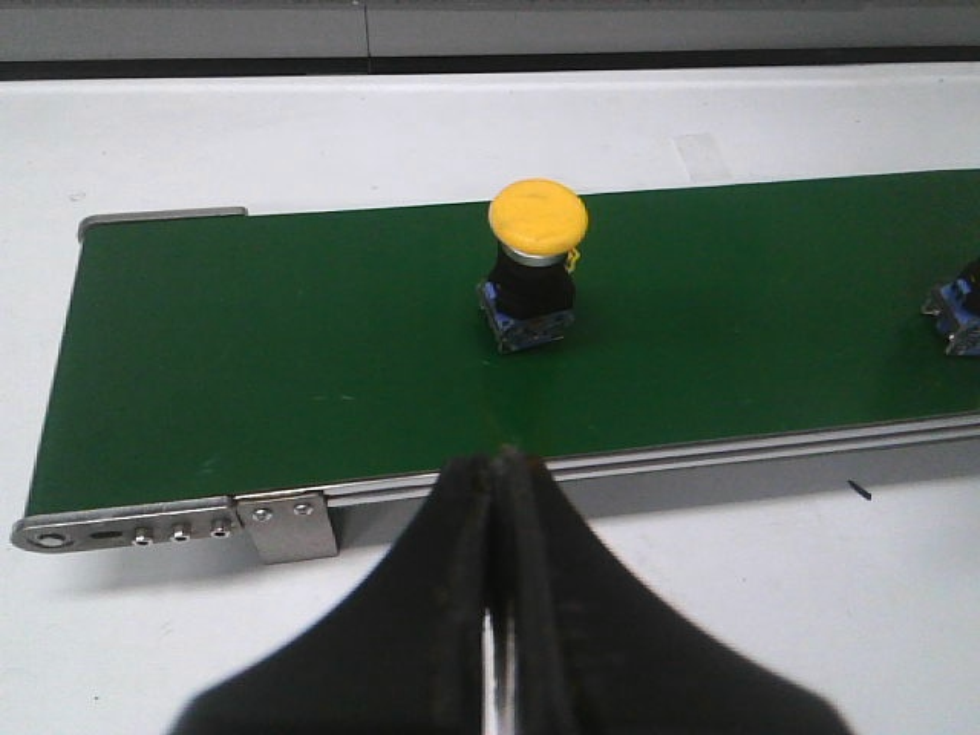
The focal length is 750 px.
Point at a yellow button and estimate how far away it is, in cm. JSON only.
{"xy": [539, 218], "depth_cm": 28.3}
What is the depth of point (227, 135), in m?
0.506
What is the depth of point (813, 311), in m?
0.361
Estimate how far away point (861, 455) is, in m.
0.398
